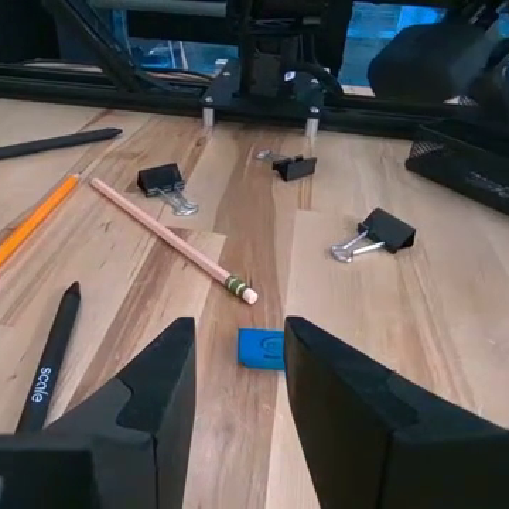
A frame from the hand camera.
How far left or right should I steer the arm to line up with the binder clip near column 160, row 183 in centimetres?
Left: 4.4 cm
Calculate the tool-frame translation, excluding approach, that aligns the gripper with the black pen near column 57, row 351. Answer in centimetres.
Left: 7.9 cm, down: 6.2 cm
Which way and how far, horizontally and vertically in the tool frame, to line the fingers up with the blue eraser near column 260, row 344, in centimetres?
Right: 1.7 cm, down: 6.2 cm
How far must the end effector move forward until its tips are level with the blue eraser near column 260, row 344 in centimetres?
Approx. 9.6 cm
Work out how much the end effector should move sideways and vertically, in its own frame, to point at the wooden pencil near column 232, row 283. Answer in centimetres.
Right: 0.5 cm, down: 5.0 cm
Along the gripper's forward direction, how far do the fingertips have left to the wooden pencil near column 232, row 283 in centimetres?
Approx. 14.1 cm
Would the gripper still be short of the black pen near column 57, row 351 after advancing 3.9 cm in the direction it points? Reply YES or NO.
YES
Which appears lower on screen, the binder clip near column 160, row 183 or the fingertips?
The fingertips
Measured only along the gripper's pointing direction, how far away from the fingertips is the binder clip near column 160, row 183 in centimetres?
Approx. 25.1 cm
